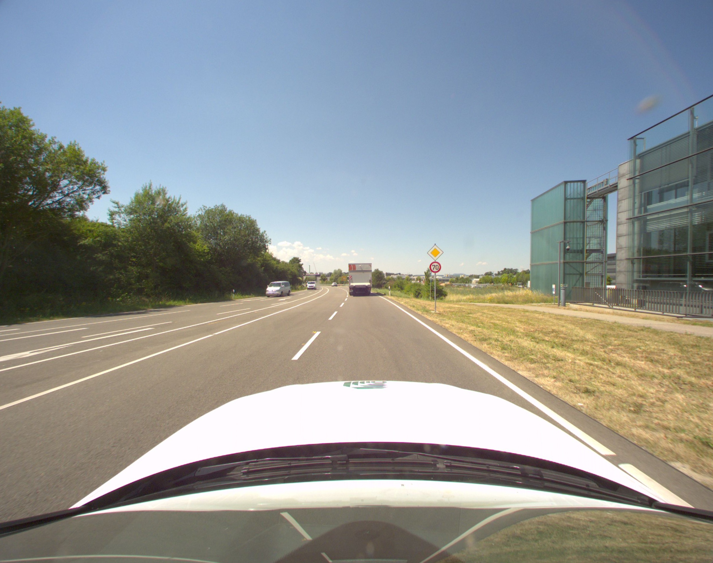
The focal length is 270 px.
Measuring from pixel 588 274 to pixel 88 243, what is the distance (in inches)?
1662

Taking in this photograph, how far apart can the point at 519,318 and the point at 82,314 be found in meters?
22.5

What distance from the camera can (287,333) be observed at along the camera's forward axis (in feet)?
26.3

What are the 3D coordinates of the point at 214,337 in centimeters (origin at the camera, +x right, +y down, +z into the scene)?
(-414, 161, 751)

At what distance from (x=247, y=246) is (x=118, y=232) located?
714 inches

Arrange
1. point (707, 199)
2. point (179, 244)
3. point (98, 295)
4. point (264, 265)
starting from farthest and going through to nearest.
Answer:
point (264, 265) > point (179, 244) > point (98, 295) > point (707, 199)

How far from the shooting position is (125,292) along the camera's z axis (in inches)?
909

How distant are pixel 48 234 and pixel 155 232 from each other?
6.22 metres

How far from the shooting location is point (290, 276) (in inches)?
2507

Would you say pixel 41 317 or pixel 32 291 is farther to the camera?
pixel 32 291

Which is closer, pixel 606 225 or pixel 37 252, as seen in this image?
pixel 37 252

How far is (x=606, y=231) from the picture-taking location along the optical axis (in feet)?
73.6

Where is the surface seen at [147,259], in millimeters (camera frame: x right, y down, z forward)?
(-21081, -1996, 26281)

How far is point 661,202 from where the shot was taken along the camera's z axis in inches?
541

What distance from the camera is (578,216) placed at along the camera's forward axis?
22.7 meters

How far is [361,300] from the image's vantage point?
21.3 metres

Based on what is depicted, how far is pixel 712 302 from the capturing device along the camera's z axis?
35.9 ft

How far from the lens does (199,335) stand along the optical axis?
790 cm

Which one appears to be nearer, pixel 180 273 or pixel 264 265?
pixel 180 273

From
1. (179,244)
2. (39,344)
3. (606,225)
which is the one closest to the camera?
(39,344)

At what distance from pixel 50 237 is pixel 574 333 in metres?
30.3

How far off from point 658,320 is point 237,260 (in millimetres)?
39970

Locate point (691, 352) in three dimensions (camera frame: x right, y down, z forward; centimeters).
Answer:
(655, 143, 530)
